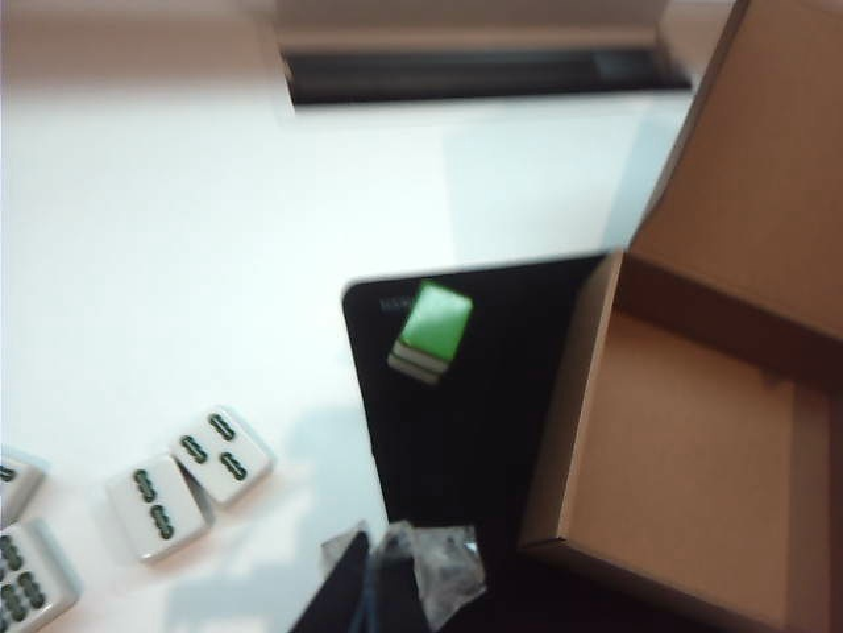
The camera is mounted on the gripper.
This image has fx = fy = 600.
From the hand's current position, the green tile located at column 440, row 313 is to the right.
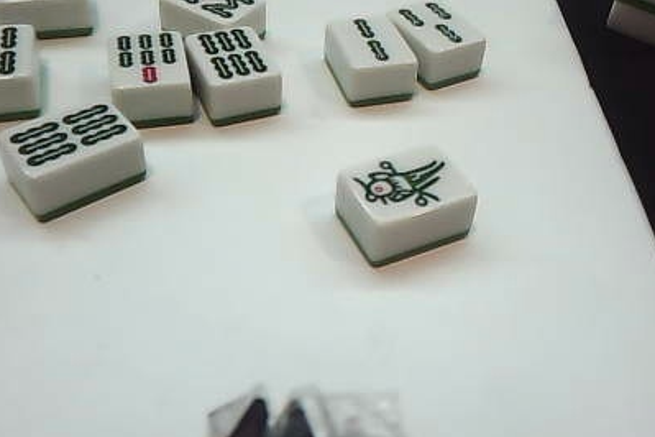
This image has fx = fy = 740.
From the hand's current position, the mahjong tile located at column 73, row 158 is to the left.
